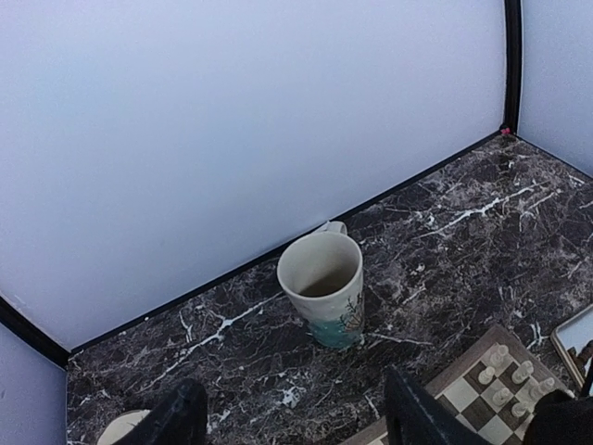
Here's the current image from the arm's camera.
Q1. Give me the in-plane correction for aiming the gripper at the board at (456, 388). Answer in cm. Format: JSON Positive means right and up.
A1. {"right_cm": 18.2, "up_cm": -19.5}

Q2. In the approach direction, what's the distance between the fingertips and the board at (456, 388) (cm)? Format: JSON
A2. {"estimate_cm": 12.5}

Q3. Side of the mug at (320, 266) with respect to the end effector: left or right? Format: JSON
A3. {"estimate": "right"}

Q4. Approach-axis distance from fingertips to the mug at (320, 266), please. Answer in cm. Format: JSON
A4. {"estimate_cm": 27.1}

